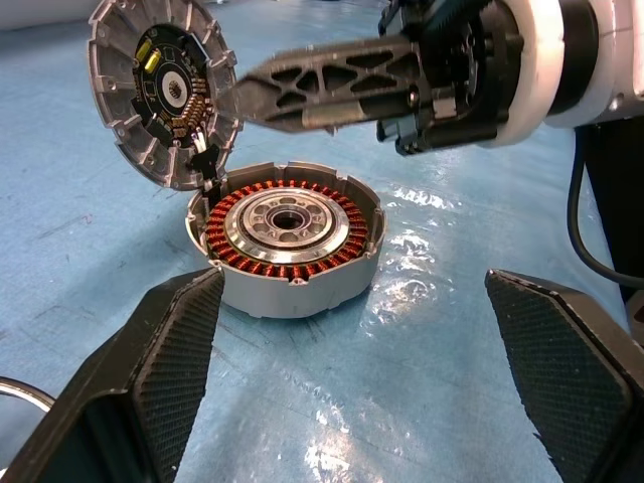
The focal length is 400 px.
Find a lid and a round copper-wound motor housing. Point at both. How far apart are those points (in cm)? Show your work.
Lid: at (162, 60), depth ≈ 17.1 cm
Round copper-wound motor housing: at (294, 231), depth ≈ 18.4 cm
Difference in the image plane ≈ 9.4 cm
Depth difference = 18.4 − 17.1 = 1.3 cm
Distance = √(difference in the image plane² + depth difference²) = √(9.4² + 1.3²) = 9.5 cm
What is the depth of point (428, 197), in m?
0.27
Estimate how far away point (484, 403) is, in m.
0.15
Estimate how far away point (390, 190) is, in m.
0.27
